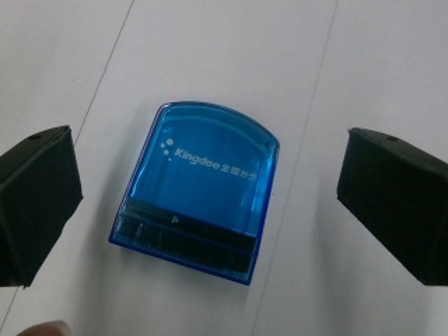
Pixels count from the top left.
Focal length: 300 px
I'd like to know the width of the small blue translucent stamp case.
Approximately 4.8 centimetres.
